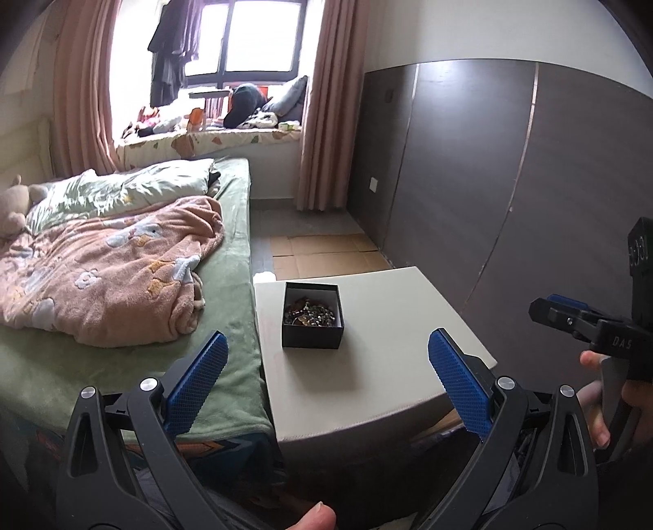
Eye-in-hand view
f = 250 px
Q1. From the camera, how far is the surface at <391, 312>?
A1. That's 53.8 centimetres.

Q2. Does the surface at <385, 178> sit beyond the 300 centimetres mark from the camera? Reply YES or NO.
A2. NO

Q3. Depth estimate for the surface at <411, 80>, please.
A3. 107.0 centimetres from the camera.

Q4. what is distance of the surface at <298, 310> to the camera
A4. Approximately 46.9 centimetres.

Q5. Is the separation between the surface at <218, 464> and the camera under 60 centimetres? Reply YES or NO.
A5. YES

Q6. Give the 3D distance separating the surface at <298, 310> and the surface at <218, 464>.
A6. I'd say 31.6 centimetres.

